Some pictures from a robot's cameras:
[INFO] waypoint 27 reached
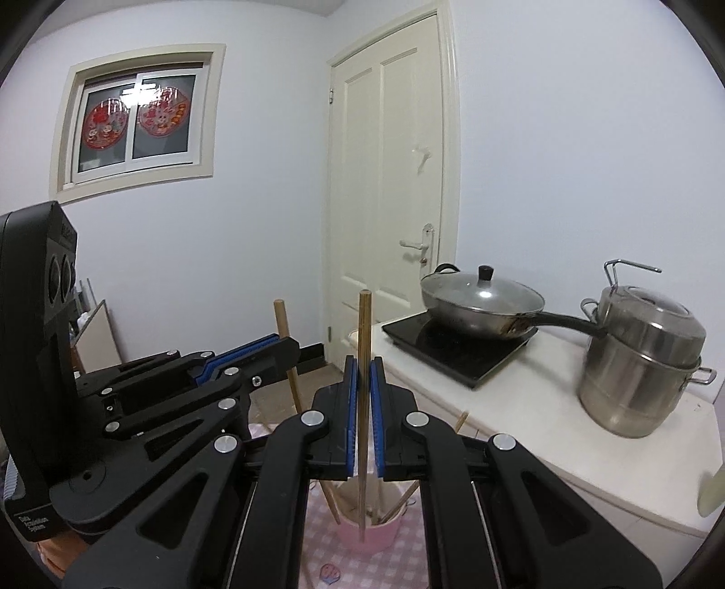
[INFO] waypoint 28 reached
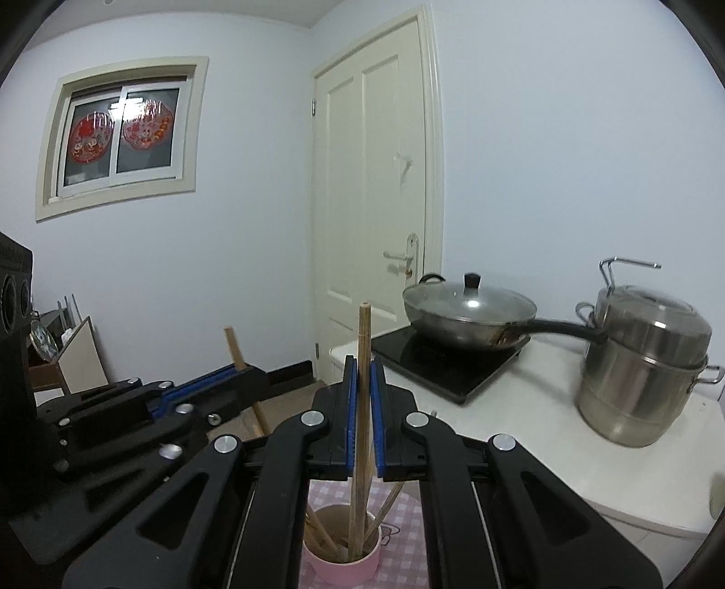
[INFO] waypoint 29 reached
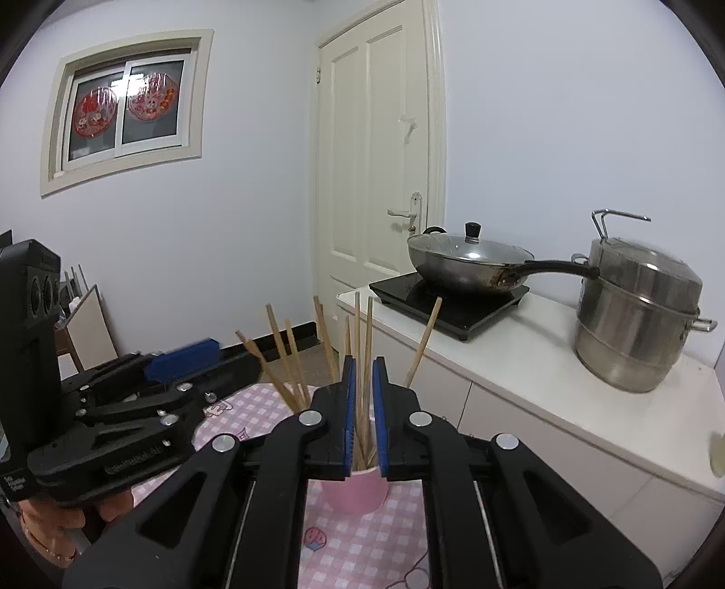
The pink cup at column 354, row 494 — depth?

approx. 0.23 m

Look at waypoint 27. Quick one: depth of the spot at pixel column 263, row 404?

approx. 1.48 m

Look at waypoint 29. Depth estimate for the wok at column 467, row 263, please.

approx. 0.52 m

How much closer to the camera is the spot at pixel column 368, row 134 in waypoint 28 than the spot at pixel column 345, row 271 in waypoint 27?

0.48 m

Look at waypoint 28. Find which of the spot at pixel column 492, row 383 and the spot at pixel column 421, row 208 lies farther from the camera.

the spot at pixel column 421, row 208

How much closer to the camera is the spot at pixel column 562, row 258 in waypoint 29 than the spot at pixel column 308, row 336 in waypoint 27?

1.24 m

